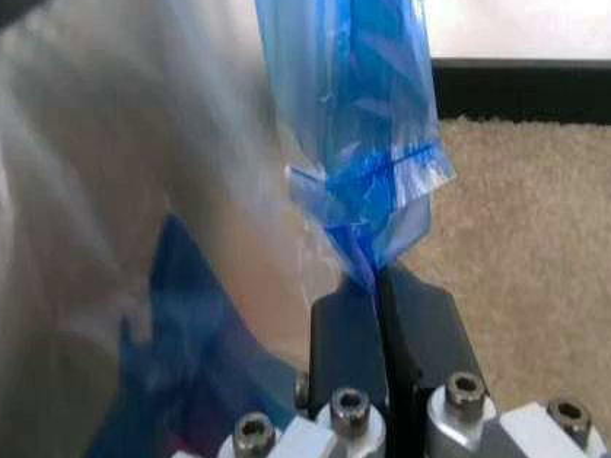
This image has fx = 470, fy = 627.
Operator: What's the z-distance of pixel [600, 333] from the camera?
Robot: Around 33.8 cm.
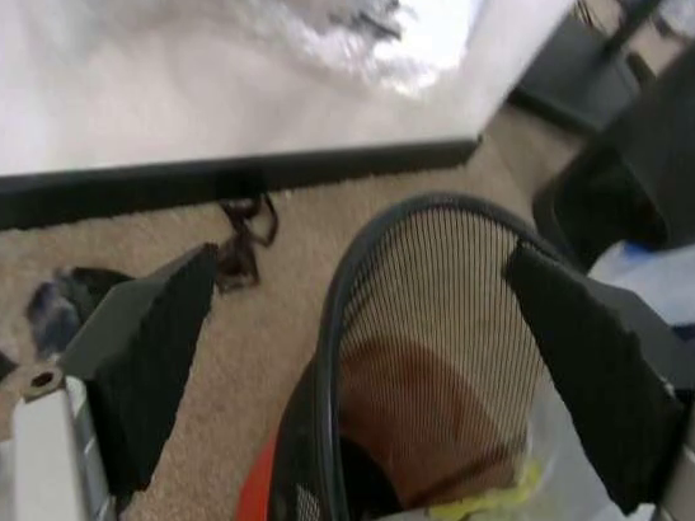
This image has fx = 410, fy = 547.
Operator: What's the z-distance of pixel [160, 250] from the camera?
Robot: Around 41.9 cm.
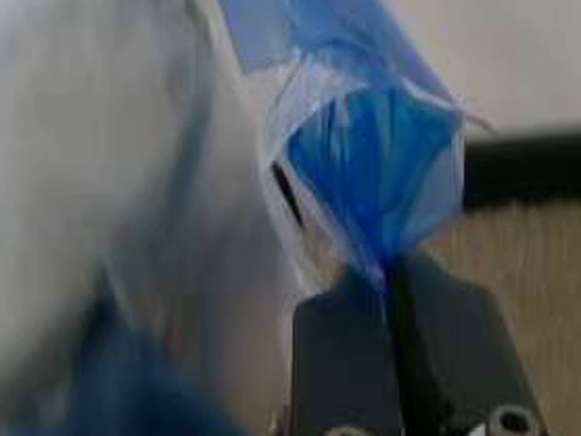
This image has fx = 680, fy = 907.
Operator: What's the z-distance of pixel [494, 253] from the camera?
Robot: Around 49.8 cm.
